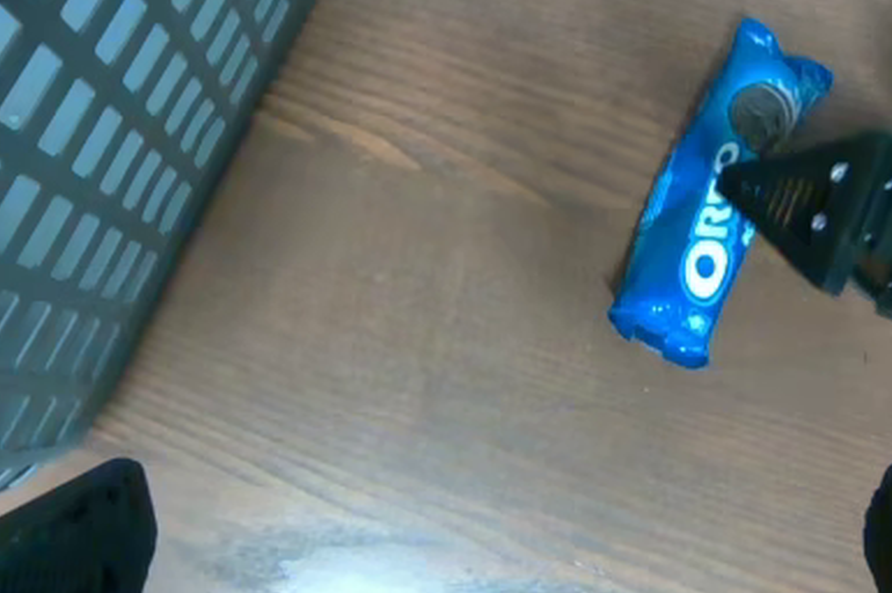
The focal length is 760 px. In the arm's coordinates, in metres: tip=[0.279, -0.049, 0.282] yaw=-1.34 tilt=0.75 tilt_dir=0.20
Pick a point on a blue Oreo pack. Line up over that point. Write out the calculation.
Blue Oreo pack: pixel (693, 235)
Going straight down, the gripper lands at: (482, 473)
Offset right in the picture ≈ 0.104 m
Offset up in the picture ≈ 0.117 m
Picture right, in the arm's axes = (cos(yaw), sin(yaw)) = (cos(-1.34), sin(-1.34)) = (0.229, -0.973)
Picture up, in the arm's axes = (-sin(yaw), cos(yaw)) = (0.973, 0.229)
Move = offset right · picture right + offset up · picture up = 0.104 · (0.229, -0.973) + 0.117 · (0.973, 0.229) = (0.138, -0.074) m
Goal = tip + move = (0.279, -0.049) + (0.138, -0.074) = (0.417, -0.123) m
Length of the move = √(0.138² + (-0.074)²) = 0.157 m
Lined up before the move (within 0.02 m)? 0.157 ≥ 0.02, so no
